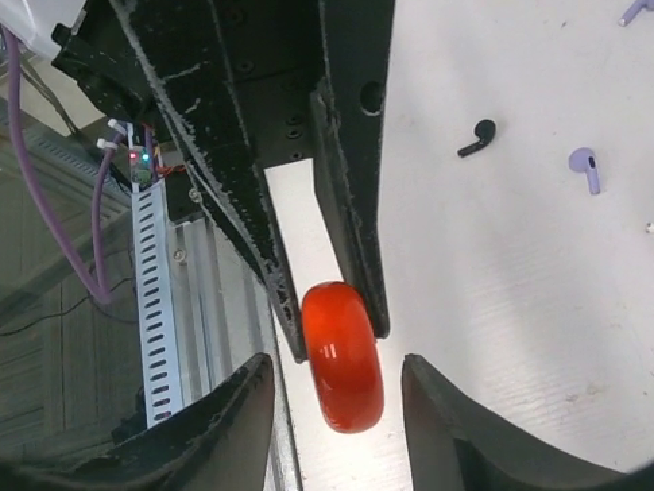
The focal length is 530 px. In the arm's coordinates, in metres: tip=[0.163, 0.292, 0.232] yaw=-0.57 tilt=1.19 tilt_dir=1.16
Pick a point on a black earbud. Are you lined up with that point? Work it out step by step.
Black earbud: pixel (486, 128)
Spot straight below the gripper: (348, 368)
Gap right in the picture ~ 0.031 m
Gap up in the picture ~ 0.200 m
Picture right, in the arm's axes = (cos(yaw), sin(yaw)) = (cos(-0.57), sin(-0.57)) = (0.842, -0.540)
Picture up, in the arm's axes = (-sin(yaw), cos(yaw)) = (0.540, 0.842)
Move = gap right * picture right + gap up * picture up = 0.031 * (0.842, -0.540) + 0.200 * (0.540, 0.842) = (0.134, 0.152) m
New position = tip + move = (0.163, 0.292) + (0.134, 0.152) = (0.297, 0.444) m
Length of the move = sqrt(0.134**2 + 0.152**2) = 0.203 m
Lined up (within 0.02 m)? 0.203 >= 0.02, so no
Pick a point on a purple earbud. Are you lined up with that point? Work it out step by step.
Purple earbud: pixel (651, 0)
Spot straight below the gripper: (348, 368)
Gap right in the picture ~ 0.148 m
Gap up in the picture ~ 0.274 m
Picture right, in the arm's axes = (cos(yaw), sin(yaw)) = (cos(-0.57), sin(-0.57)) = (0.842, -0.540)
Picture up, in the arm's axes = (-sin(yaw), cos(yaw)) = (0.540, 0.842)
Move = gap right * picture right + gap up * picture up = 0.148 * (0.842, -0.540) + 0.274 * (0.540, 0.842) = (0.273, 0.151) m
New position = tip + move = (0.163, 0.292) + (0.273, 0.151) = (0.436, 0.443) m
Length of the move = sqrt(0.273**2 + 0.151**2) = 0.312 m
Lined up (within 0.02 m)? 0.312 >= 0.02, so no
